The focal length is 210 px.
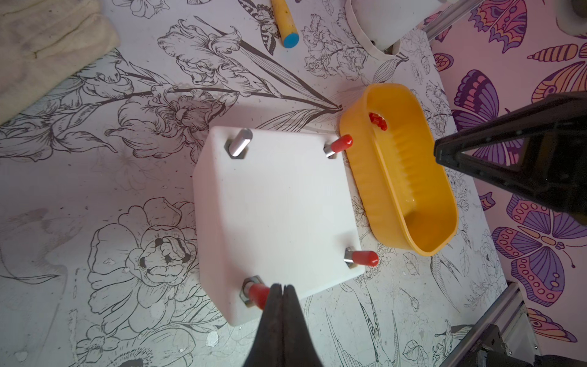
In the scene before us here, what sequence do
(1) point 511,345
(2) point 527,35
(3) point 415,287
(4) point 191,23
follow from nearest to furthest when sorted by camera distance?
(4) point 191,23 → (3) point 415,287 → (1) point 511,345 → (2) point 527,35

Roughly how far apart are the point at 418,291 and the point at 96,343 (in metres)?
0.426

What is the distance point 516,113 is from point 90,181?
34.6 centimetres

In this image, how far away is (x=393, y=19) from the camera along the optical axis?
39.1cm

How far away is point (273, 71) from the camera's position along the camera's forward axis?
0.304 m

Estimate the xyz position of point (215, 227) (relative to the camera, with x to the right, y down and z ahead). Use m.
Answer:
(-0.041, 0.027, 0.124)

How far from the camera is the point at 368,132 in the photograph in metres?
0.282

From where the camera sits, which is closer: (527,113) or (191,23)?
(527,113)

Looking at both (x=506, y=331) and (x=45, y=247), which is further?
(x=506, y=331)

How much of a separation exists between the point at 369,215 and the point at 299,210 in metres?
0.219

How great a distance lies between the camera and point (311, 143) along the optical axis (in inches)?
6.25

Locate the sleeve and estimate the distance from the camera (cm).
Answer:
(257, 294), 10.4 cm

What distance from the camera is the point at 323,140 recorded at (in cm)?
16.6

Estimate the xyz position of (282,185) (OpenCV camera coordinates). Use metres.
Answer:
(-0.001, 0.003, 0.139)

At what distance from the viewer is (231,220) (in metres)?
0.118

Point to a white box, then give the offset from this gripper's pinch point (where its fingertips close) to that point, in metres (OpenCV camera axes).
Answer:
(276,209), offset (-0.005, -0.033, 0.037)

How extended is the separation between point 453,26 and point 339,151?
31.42 inches

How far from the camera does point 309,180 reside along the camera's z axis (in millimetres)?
151

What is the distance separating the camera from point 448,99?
2.156 feet
